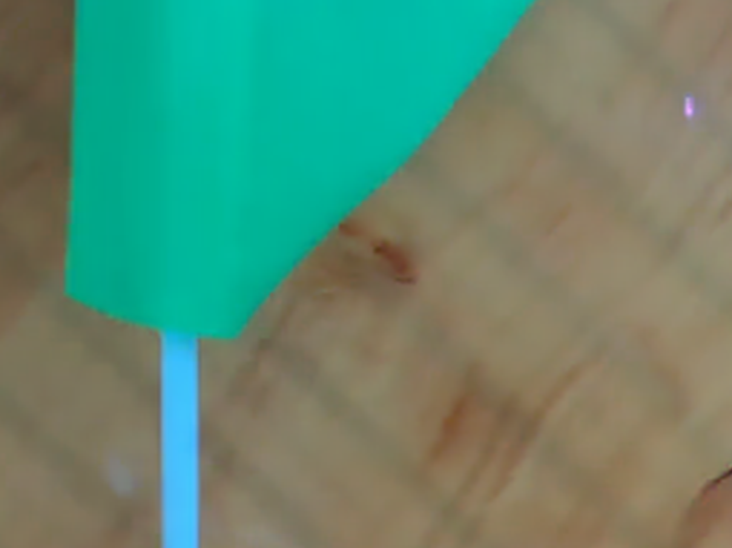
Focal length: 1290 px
[request] Can you tell how far pixel column 434, row 360 is from the camera in cm? Leave out the unit.
[reply] 46.1
[request] please estimate depth for pixel column 274, row 400
(in cm) Leave out the unit.
[reply] 45.1
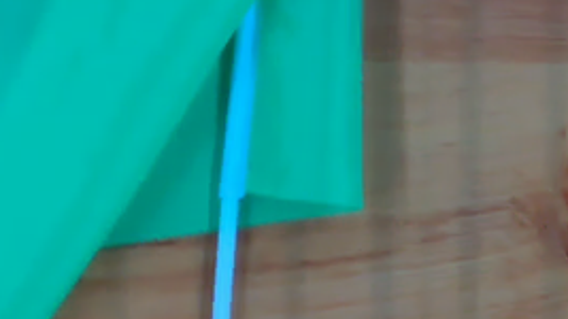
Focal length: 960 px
[request] Can you tell how far pixel column 209, row 305 is from the camera in cm? Leave out the unit.
[reply] 43.5
[request] please estimate depth for pixel column 320, row 7
(in cm) Leave out the unit.
[reply] 43.6
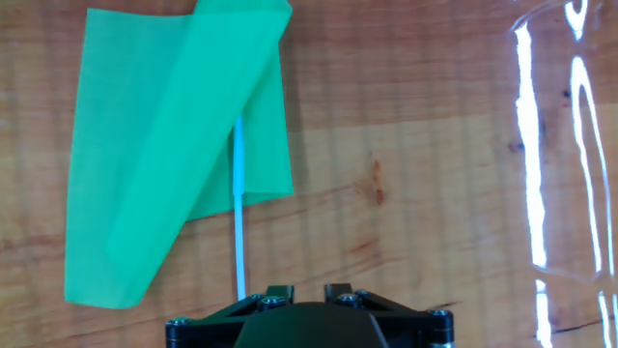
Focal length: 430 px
[request] Can you tell how far pixel column 346, row 85 is from the camera in cm? Leave out the unit.
[reply] 49.2
[request] please estimate depth for pixel column 546, row 333
(in cm) Leave out the unit.
[reply] 53.2
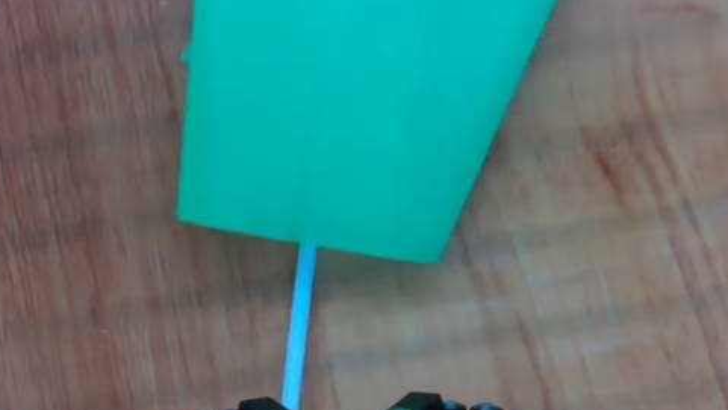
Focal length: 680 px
[request] Can you tell how far pixel column 320, row 211 is from the camera in cm? Leave out the unit.
[reply] 28.1
[request] please estimate depth for pixel column 155, row 29
(in cm) Leave out the unit.
[reply] 30.3
